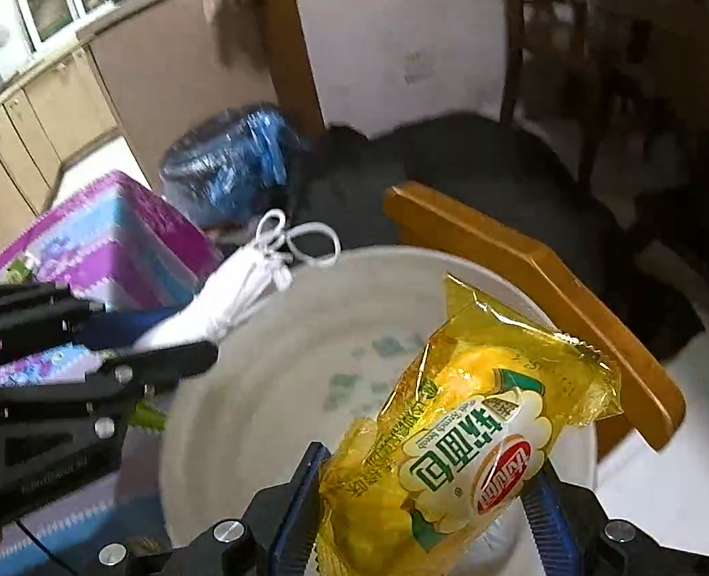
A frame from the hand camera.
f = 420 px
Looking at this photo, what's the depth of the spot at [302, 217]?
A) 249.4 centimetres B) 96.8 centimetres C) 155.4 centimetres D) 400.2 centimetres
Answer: B
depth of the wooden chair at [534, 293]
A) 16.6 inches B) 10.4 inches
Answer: B
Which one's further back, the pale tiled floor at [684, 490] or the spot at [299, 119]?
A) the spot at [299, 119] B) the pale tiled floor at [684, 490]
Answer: A
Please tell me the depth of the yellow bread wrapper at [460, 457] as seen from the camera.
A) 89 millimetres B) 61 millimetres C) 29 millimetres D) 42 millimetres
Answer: A
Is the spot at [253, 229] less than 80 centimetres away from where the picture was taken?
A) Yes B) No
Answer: B
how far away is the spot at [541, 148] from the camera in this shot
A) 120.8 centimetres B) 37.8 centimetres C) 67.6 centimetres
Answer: A
